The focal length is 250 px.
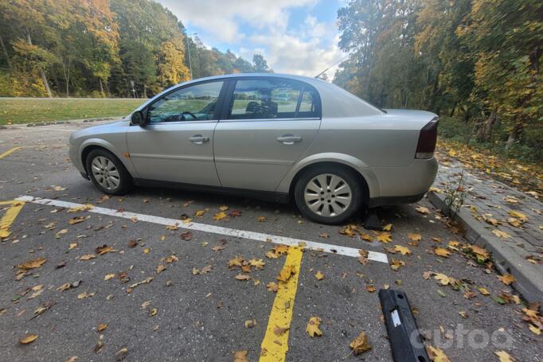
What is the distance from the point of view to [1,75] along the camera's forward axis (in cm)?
2633

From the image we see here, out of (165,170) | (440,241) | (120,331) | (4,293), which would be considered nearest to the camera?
(120,331)

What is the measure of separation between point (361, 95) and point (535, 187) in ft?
76.7

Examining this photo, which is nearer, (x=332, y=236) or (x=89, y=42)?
(x=332, y=236)

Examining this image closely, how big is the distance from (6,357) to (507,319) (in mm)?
3328

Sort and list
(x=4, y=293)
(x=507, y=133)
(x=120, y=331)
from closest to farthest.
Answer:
(x=120, y=331), (x=4, y=293), (x=507, y=133)

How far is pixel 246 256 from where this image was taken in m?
2.47

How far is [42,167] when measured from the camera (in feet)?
17.1

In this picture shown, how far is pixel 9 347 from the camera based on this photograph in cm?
160

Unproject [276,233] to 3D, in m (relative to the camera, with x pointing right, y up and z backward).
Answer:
(0.06, -0.60, -2.87)

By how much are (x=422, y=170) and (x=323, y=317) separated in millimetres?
1809

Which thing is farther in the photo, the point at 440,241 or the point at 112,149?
the point at 112,149

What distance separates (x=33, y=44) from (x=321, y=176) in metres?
39.0

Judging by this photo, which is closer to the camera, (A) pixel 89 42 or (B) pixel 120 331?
(B) pixel 120 331

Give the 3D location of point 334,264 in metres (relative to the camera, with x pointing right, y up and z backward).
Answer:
(0.59, -0.79, -2.35)

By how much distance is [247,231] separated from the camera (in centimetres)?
291

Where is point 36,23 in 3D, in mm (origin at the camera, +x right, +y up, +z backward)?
(-23604, 15816, -25078)

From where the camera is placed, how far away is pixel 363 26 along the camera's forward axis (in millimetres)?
26922

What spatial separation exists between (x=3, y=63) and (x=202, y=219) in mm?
41126

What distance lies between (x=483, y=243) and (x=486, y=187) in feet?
7.03

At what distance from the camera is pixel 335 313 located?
1.83 metres

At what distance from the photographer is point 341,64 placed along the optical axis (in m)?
33.2

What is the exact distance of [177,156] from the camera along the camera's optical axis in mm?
3311
